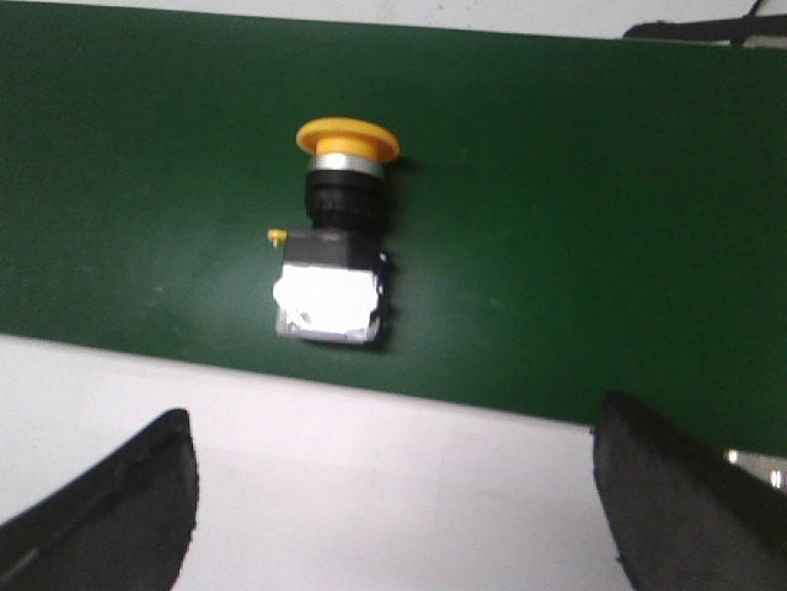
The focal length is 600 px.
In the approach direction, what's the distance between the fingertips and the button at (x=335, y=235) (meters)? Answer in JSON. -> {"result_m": 0.105}
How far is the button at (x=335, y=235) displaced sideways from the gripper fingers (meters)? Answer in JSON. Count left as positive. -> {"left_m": 0.021}
